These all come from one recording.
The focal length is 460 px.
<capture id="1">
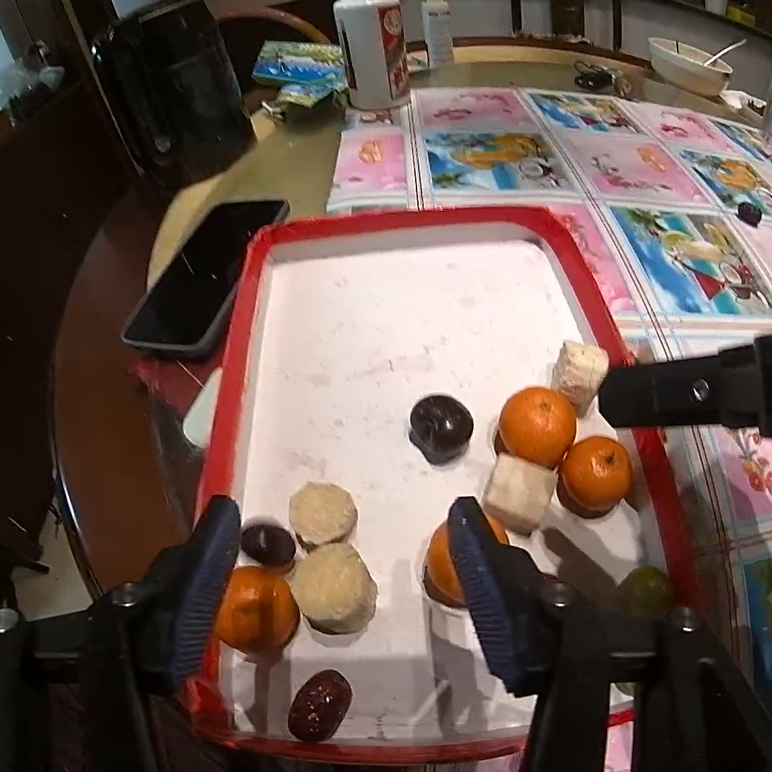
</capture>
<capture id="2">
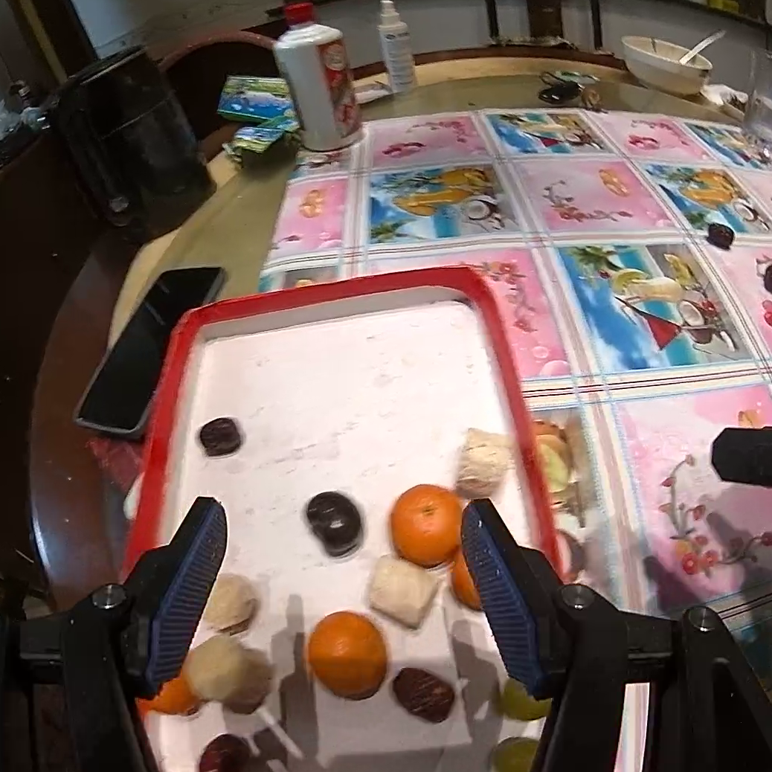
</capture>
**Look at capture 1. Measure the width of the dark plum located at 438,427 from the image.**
0.029 metres or so.

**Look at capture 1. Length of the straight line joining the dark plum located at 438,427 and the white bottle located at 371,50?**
Close to 0.448 metres.

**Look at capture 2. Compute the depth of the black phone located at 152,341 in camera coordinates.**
Roughly 0.339 metres.

